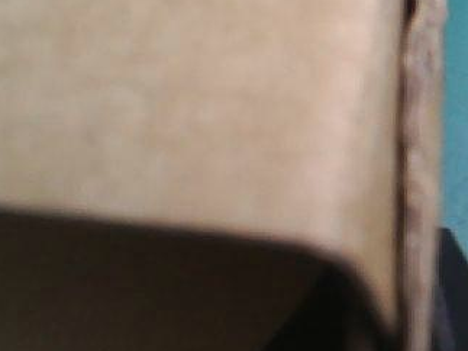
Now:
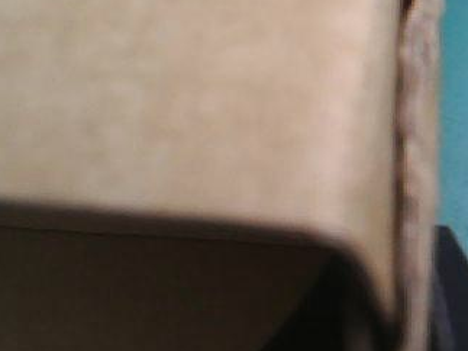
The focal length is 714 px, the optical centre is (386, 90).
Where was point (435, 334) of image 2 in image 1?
on the gripper
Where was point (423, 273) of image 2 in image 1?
on the gripper
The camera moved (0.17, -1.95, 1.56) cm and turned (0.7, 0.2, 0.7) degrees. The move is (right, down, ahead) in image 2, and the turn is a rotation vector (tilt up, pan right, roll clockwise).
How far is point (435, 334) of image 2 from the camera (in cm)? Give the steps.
Same point in image 1: it moves with the camera, so can't triangulate
Estimated depth ≈ 8.6 cm
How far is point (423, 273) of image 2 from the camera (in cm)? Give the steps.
Same point in image 1: it moves with the camera, so can't triangulate
Estimated depth ≈ 10.1 cm
